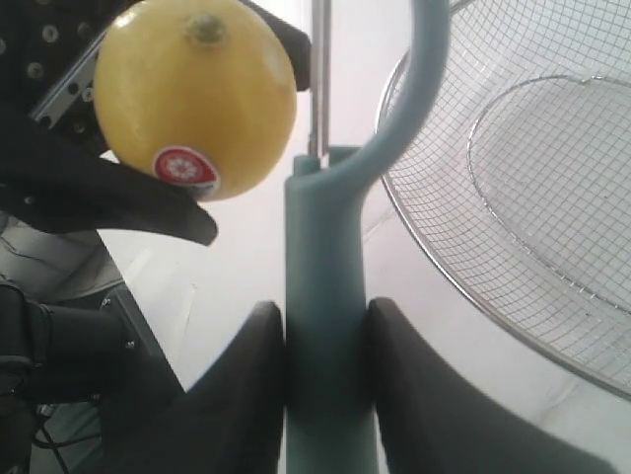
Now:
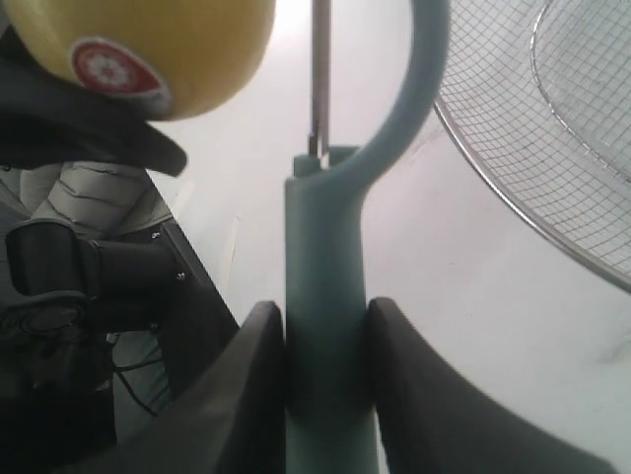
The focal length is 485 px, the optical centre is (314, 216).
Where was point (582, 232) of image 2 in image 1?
[511, 308]
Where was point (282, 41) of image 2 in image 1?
hidden
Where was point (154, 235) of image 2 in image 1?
[104, 301]
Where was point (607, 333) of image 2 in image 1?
[536, 399]
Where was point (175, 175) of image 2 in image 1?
[207, 246]
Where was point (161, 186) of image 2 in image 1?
[115, 251]
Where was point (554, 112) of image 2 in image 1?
[486, 204]
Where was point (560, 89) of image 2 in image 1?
[491, 186]
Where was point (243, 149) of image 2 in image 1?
hidden
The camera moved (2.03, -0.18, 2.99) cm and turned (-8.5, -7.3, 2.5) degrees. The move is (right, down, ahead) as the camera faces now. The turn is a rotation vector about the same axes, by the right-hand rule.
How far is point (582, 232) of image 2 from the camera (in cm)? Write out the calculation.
In image 1: (511, 308)
Lens distortion: small
Without the rotation = (511, 308) rotated by (8.5, 7.3, -2.5) degrees = (586, 228)
Shift in x = 586 - 582 = 4 px, too small to triangulate
Depth ≈ 28.1 cm
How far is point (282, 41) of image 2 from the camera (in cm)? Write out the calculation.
In image 1: hidden, so can't triangulate
Depth ≈ 48.5 cm
